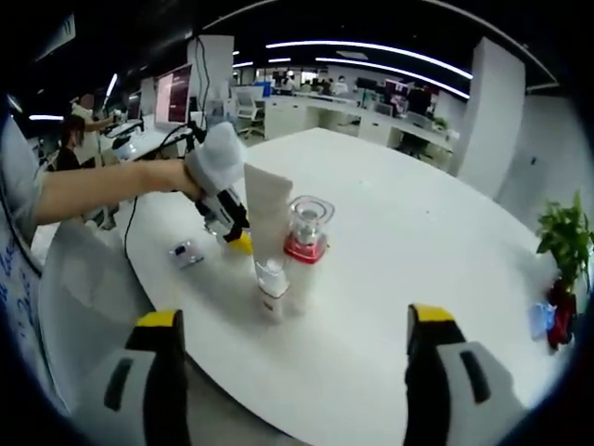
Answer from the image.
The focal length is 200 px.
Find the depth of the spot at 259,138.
3078 millimeters

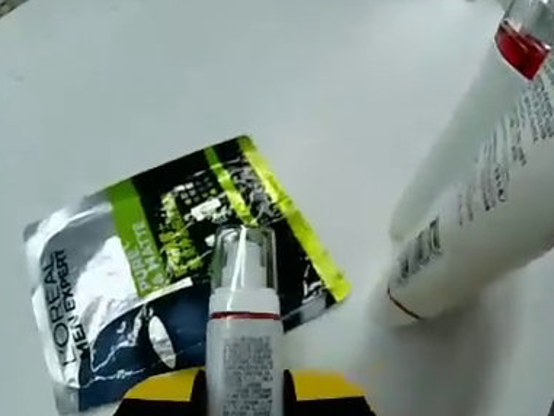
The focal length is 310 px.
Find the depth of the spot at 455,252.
78 millimeters

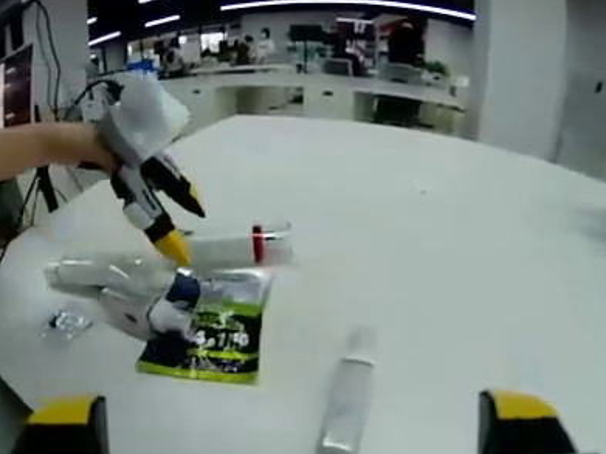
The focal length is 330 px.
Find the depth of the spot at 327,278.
374 millimeters

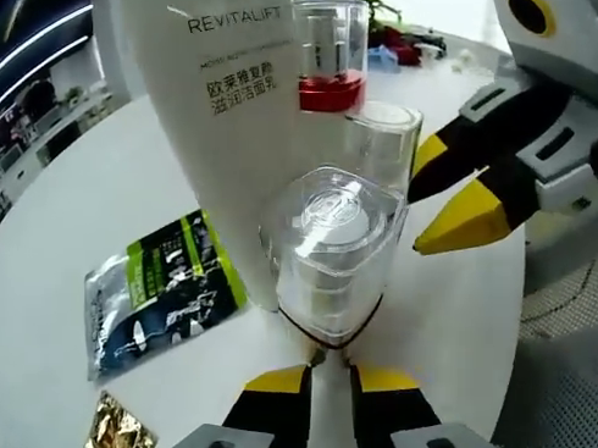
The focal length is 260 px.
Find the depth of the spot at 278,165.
84 millimeters

